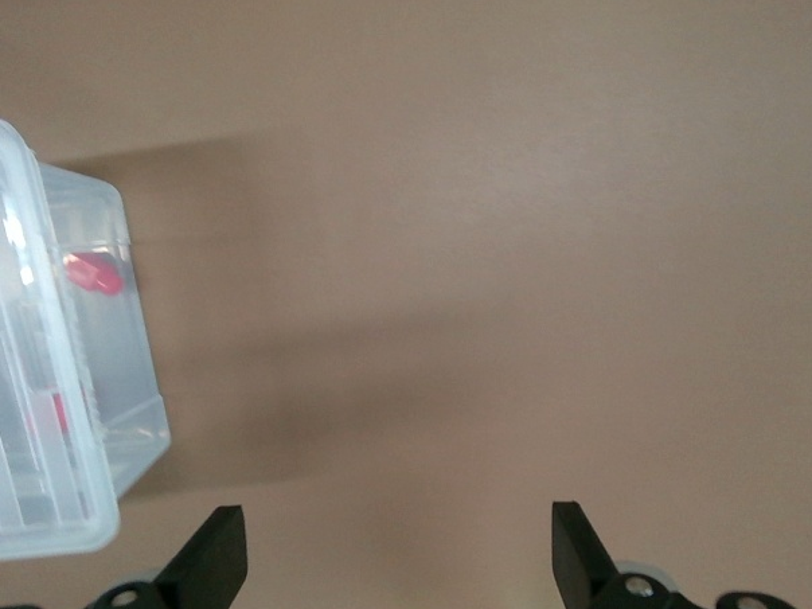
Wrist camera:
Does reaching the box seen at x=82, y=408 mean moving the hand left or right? Confirmed: left.
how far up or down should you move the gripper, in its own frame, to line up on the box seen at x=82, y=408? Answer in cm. It's 4.8 cm down in the gripper's frame.
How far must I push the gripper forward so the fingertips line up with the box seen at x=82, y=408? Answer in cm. 28.8 cm.
